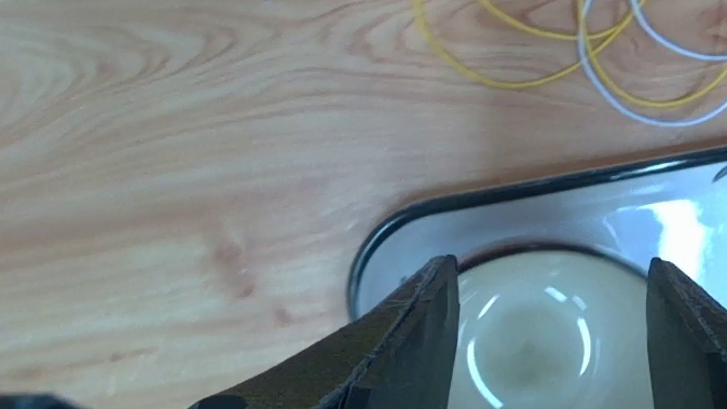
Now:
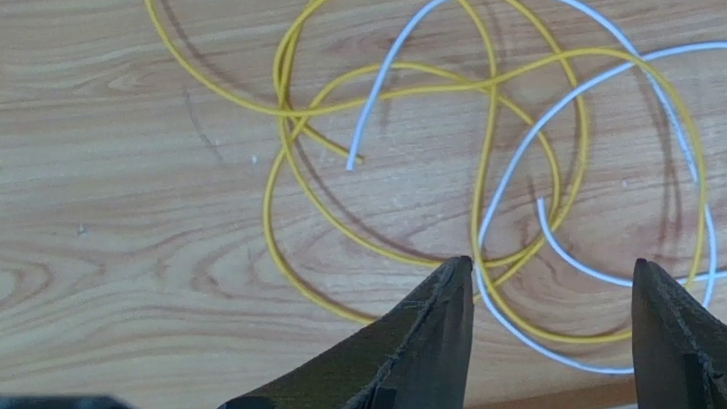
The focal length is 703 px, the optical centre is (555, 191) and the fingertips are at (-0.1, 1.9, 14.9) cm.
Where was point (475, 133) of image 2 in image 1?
out of view
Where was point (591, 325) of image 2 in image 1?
[667, 92]
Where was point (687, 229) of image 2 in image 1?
out of view
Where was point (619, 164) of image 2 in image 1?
out of view
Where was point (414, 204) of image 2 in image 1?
out of view
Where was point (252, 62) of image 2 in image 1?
out of view
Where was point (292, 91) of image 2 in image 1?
out of view
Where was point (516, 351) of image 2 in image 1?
[606, 113]
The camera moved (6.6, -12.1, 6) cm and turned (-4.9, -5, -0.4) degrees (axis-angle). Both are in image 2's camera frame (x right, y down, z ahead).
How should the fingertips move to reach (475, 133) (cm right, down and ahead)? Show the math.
Same point in image 1: out of view, so can't triangulate
Estimated depth ≈ 23.5 cm
Right of the camera = (x − centre x) × depth ÷ focal length = (475 − 555) × 23.5 ÷ 703 = -2.7 cm
Down from the camera = (y − centre y) × depth ÷ focal length = (133 − 191) × 23.5 ÷ 703 = -1.9 cm
From the fingertips = (right, down, depth) − fingertips = (-2.7, -1.9, 23.5) − (-0.1, 1.9, 14.9) = (-2.6, -3.8, 8.6) cm
If I closed now, would that point be between the fingertips? no
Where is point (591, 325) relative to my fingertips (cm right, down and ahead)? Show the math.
Same point in image 1: (667, 92)
Lens distortion: small
Corrected for the turn = (667, 92) rotated by (4.9, 5, 0.4) degrees = (734, 28)
Disparity in y = 28 − 325 = -297 px
Pixels from centre = 28 − 191 = -163 px
Depth = (focal length × move down − pixels from centre × move ahead) ÷ disparity = (703 × (-12.1) − (-163) × 6) ÷ (-297) = (-8506.3 − (-978)) ÷ (-297) = -7528.3 ÷ (-297) = 25.3 cm
Right of the camera = (x − centre x) × depth ÷ focal length = (591 − 555) × 25.3 ÷ 703 = 1.3 cm
Down from the camera = (y − centre y) × depth ÷ focal length = (325 − 191) × 25.3 ÷ 703 = 4.8 cm
From the fingertips = (right, down, depth) − fingertips = (1.3, 4.8, 25.3) − (-0.1, 1.9, 14.9) = (1.4, 2.9, 10.4) cm
If I closed now, would that point be between the fingertips? no
